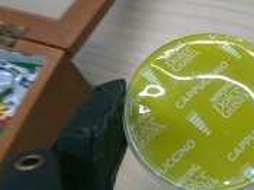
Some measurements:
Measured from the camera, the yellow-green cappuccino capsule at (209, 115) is 0.083 m away.
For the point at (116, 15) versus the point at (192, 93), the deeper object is the point at (116, 15).
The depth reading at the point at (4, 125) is 0.164 m.
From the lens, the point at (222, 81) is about 0.083 m away.
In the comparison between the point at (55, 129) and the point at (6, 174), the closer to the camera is the point at (6, 174).
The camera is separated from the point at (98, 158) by 0.071 m.
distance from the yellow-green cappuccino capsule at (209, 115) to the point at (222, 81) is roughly 0.010 m
